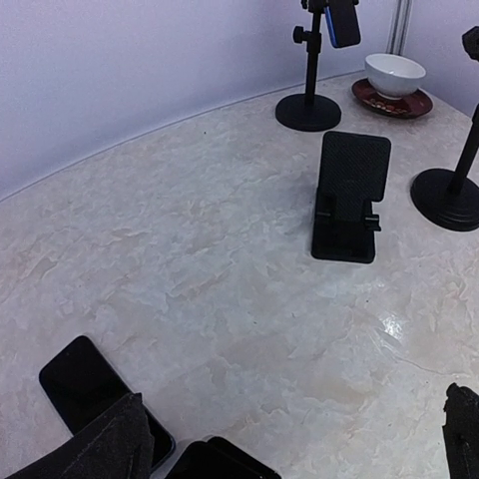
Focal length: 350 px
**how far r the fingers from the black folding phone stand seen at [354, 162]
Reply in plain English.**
The black folding phone stand seen at [354, 162] sits 284 mm from the gripper's fingertips.

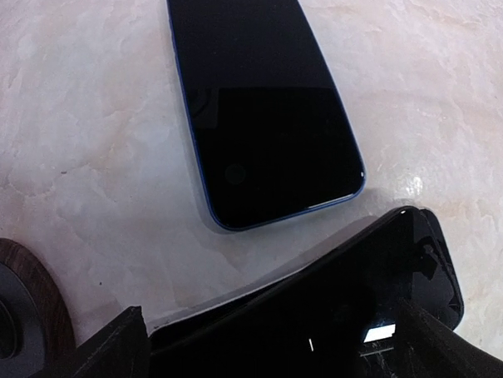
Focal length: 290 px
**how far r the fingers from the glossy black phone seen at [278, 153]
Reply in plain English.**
The glossy black phone seen at [278, 153] sits 69 mm from the gripper's fingertips.

